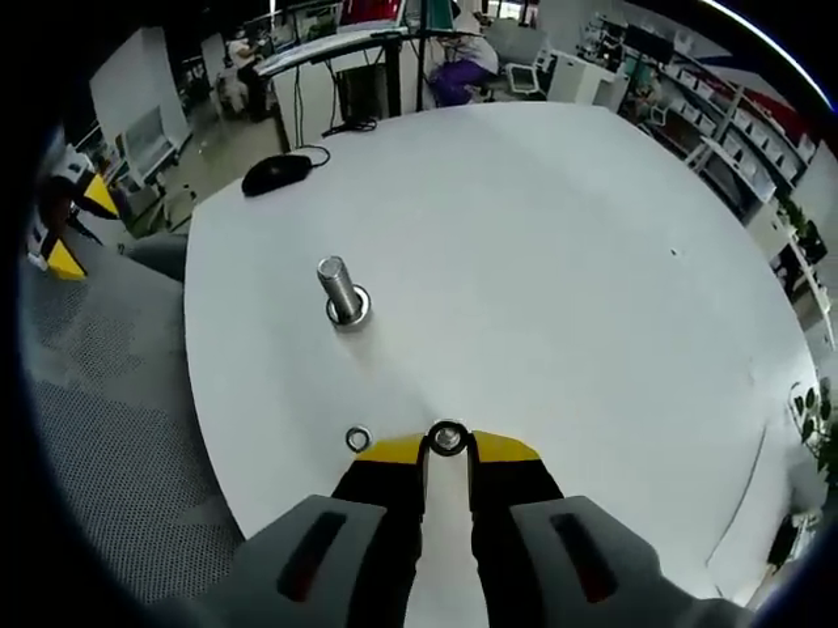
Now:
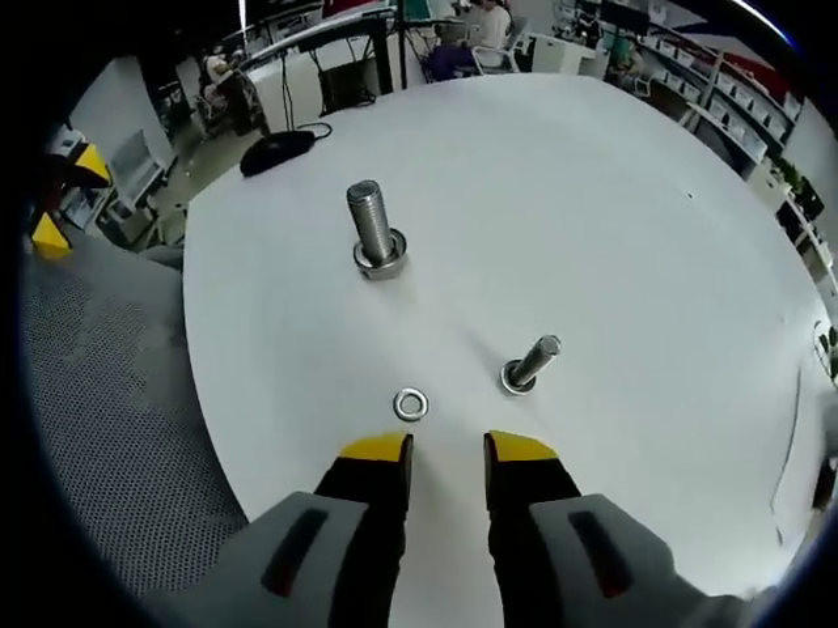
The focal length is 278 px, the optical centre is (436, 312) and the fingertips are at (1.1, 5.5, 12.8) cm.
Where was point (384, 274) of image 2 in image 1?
[350, 328]
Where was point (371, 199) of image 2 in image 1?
[338, 276]
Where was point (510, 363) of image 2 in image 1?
[444, 417]
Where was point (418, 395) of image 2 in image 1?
[366, 431]
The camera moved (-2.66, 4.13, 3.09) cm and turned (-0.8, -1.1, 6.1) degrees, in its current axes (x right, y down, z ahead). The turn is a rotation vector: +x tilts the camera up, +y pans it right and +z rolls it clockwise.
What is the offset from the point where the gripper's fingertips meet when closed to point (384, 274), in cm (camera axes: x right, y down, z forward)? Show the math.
In image 1: (350, 328)
Lens distortion: small
Corrected for the turn = (350, 328) rotated by (0.8, 1.1, -6.1) degrees = (358, 333)
Shift in y = 333 - 274 = 59 px
Pixels from centre = 333 - 312 = 21 px
Depth = (focal length * move down - pixels from centre * move ahead) / shift = (278 * 4.13 - 21 * 3.09) / 59 = (1148.14 - 64.89) / 59 = 1083.25 / 59 = 18.4 cm
Right of the camera = (x - centre x) * depth / focal length = (384 - 436) * 18.4 / 278 = -3.4 cm
Down from the camera = (y - centre y) * depth / focal length = (274 - 312) * 18.4 / 278 = -2.5 cm
Offset = (right, down, depth) - fingertips = (-3.4, -2.5, 18.4) - (1.1, 5.5, 12.8) = (-4.5, -8.0, 5.6) cm
Between the fingers? no
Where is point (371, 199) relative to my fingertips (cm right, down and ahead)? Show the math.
In image 1: (338, 276)
Lens distortion: too large to triangulate
Depth by eye ≈ 13.5 cm
Right of the camera ≈ -3.4 cm
Down from the camera ≈ -6.0 cm
Offset = (right, down, depth) - fingertips = (-3.4, -6.0, 13.5) - (1.1, 5.5, 12.8) = (-4.5, -11.5, 0.7) cm
Between the fingers? no
